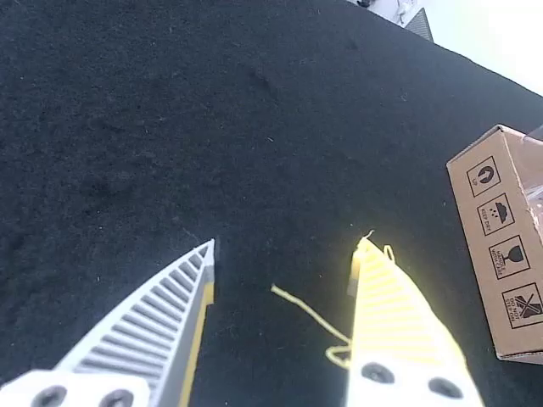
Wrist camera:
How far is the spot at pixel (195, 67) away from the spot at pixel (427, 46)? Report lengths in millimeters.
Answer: 269 millimeters.
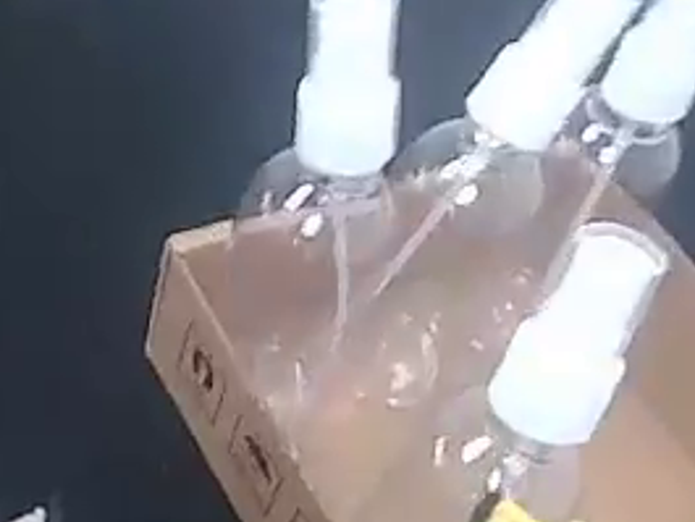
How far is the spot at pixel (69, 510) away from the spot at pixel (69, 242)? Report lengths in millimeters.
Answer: 93 millimeters.
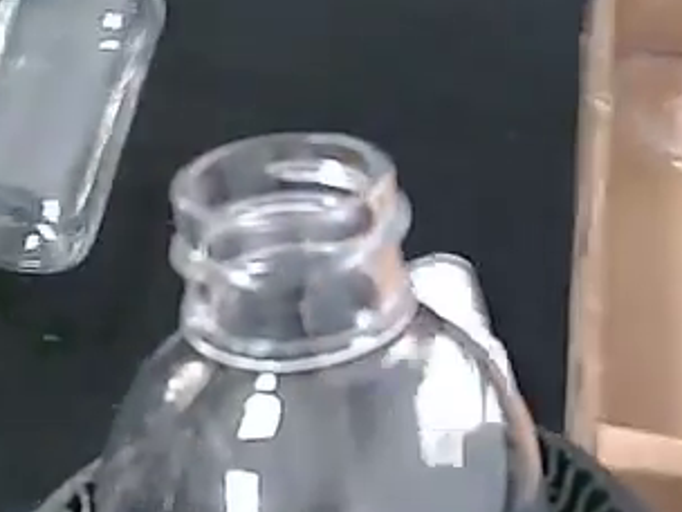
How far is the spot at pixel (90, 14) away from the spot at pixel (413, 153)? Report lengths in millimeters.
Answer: 88 millimeters.
